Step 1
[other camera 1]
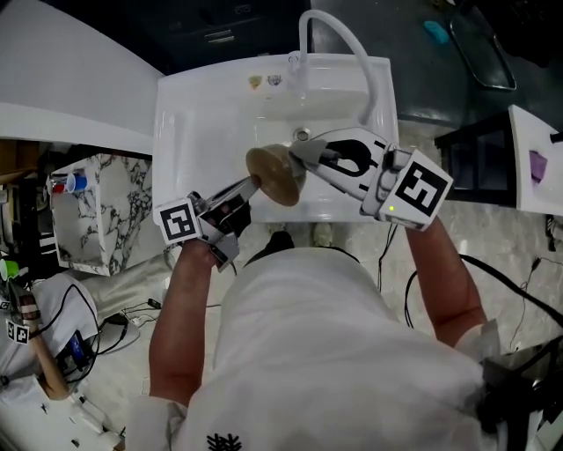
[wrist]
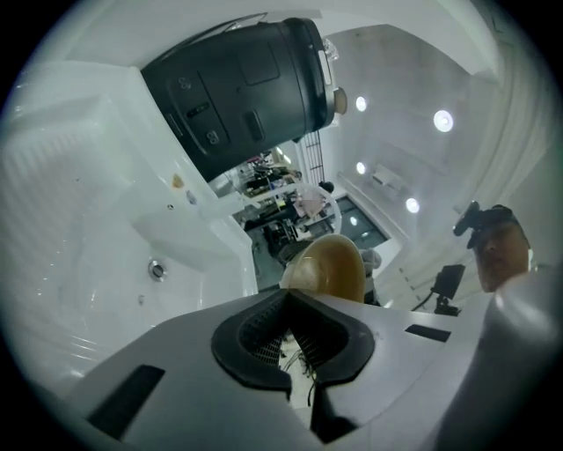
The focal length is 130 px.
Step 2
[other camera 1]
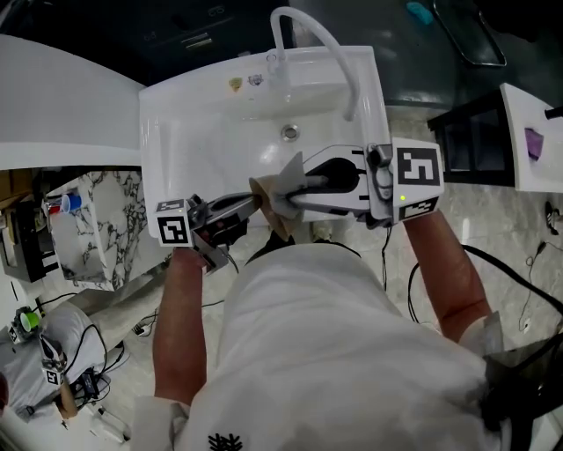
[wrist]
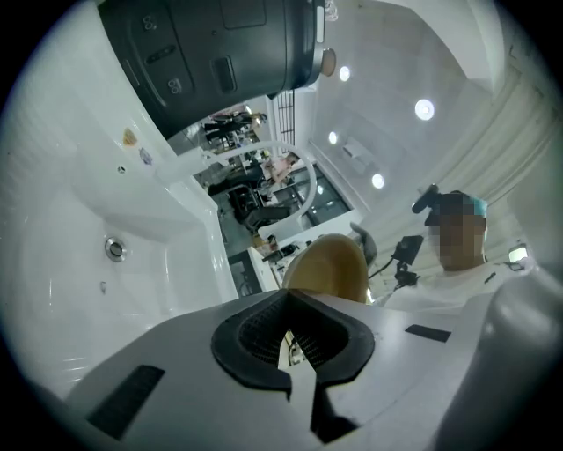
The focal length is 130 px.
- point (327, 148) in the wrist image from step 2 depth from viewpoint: 18 feet
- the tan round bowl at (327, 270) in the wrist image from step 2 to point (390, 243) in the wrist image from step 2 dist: 9 feet
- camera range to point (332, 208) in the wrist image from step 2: 18 feet
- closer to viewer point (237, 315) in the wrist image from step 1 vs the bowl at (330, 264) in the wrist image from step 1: point (237, 315) in the wrist image from step 1
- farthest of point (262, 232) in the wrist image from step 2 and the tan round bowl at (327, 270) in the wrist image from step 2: point (262, 232) in the wrist image from step 2
